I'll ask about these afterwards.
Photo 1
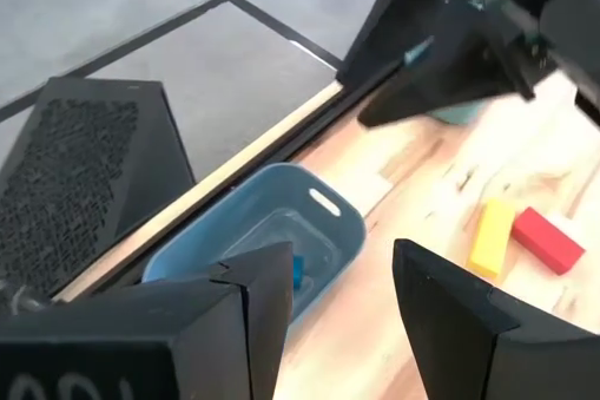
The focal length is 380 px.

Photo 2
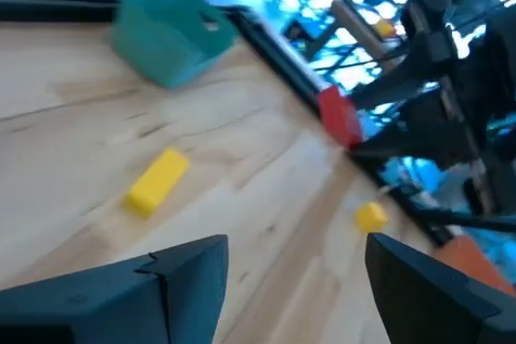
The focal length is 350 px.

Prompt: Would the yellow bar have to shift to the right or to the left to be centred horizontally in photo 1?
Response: Left

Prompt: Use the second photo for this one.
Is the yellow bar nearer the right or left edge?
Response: Left

